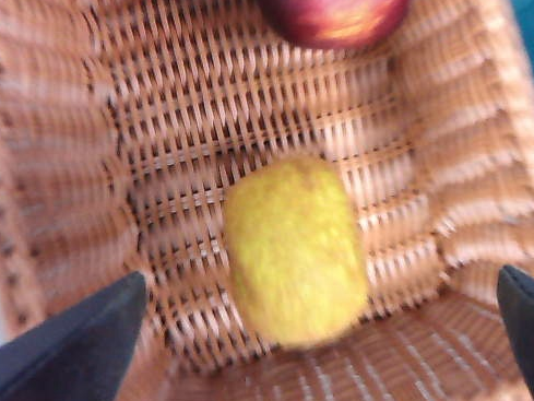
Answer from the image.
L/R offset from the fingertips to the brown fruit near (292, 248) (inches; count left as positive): +0.5
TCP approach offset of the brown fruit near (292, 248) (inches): 1.8
